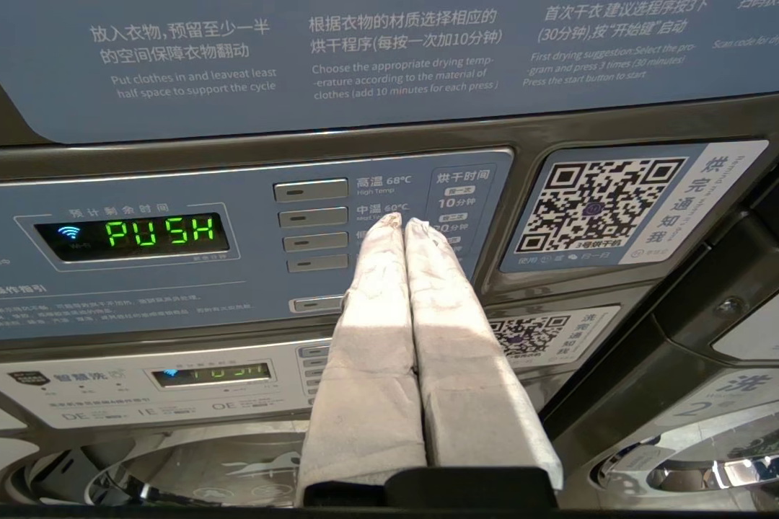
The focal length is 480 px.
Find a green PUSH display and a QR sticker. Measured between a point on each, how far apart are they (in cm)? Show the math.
Green PUSH display: pixel (161, 232), depth: about 19.0 cm
QR sticker: pixel (593, 206), depth: about 22.4 cm
Gap in the image plane: about 19.0 cm
Depth gap = 22.4 - 19.0 = 3.4 cm
Total distance = sqrt(gap in the image plane^2 + depth gap^2) = sqrt(19.0^2 + 3.4^2) = 19.3 cm
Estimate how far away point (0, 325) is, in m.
0.231
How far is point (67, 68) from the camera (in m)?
0.134
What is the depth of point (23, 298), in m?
0.215
